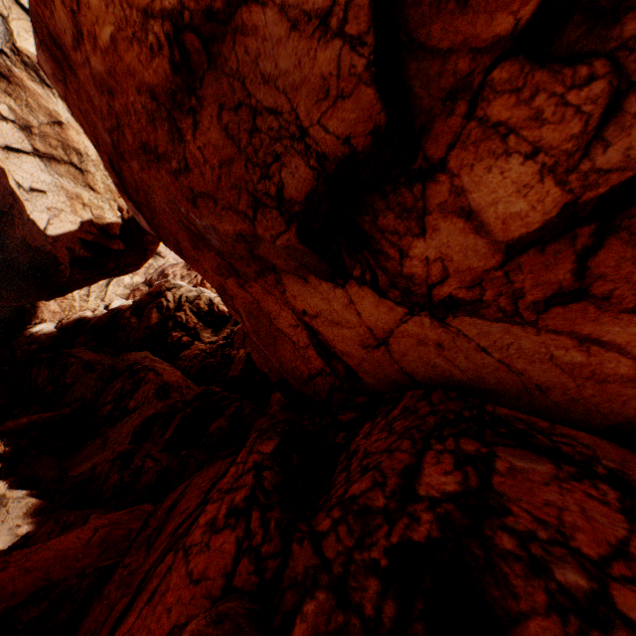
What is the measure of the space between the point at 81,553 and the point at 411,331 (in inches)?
479

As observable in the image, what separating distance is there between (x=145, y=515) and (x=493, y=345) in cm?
1326

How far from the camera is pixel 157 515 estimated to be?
8062 millimetres

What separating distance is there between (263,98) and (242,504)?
20.9 feet

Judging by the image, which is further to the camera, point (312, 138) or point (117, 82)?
point (117, 82)

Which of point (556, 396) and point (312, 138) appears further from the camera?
point (556, 396)

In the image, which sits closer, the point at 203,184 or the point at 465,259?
the point at 465,259

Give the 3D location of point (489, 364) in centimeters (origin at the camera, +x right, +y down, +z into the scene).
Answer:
(308, 83, 572)

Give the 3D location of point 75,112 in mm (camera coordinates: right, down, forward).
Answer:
(-6417, -5420, 8398)

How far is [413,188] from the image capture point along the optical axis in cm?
486

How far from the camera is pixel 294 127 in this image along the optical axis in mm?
5031

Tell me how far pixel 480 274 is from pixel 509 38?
9.44 ft

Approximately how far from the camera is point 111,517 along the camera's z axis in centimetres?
1151

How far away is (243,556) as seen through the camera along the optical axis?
3.98m

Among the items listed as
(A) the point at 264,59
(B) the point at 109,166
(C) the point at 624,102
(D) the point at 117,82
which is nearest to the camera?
(C) the point at 624,102

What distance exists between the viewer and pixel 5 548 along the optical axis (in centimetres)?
1205

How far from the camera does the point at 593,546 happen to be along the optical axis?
2936mm

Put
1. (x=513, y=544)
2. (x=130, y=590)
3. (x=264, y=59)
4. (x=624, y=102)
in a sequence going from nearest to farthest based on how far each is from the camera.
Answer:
(x=513, y=544) < (x=624, y=102) < (x=264, y=59) < (x=130, y=590)

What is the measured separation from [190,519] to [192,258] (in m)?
6.91

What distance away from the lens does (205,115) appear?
618 cm

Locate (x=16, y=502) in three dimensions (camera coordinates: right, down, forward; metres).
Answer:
(-14.26, 8.72, 15.04)

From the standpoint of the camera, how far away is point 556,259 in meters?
4.39

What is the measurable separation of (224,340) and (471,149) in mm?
34226
